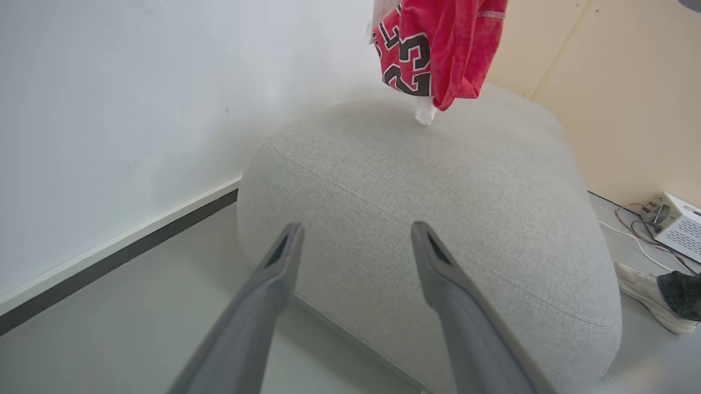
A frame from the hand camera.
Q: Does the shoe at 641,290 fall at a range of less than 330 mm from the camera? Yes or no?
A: no
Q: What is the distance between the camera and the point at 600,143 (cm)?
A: 128.7 cm
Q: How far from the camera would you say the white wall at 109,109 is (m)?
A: 0.385 m
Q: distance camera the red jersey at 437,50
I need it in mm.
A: 344 mm
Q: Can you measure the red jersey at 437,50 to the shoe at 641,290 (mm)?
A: 1048 mm
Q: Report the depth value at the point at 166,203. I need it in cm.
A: 55.5 cm
